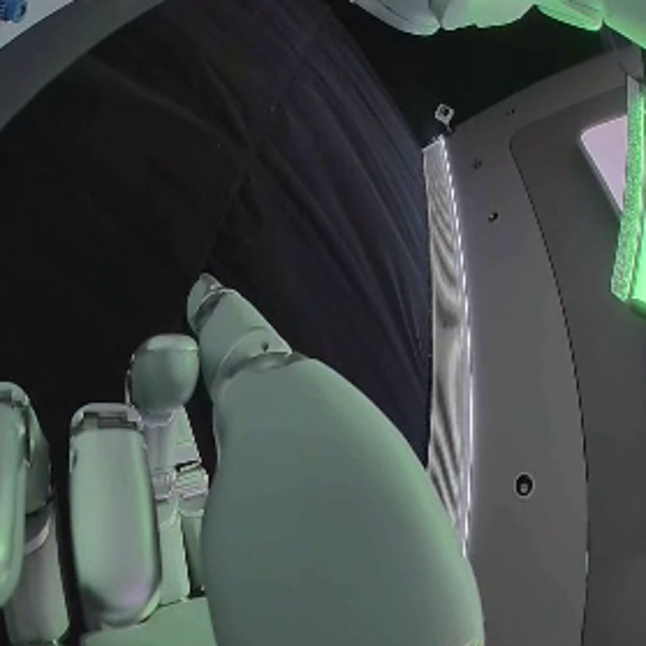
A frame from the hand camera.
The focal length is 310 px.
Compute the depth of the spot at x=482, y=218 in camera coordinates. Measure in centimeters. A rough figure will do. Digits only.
223
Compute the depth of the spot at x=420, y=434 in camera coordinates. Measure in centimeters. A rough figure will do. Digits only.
153
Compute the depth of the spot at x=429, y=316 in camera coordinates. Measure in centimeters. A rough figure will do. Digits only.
194
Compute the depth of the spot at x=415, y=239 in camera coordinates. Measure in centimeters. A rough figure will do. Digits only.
201
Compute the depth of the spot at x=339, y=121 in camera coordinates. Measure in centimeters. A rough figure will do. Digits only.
150
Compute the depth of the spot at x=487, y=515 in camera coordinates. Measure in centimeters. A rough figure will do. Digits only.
131
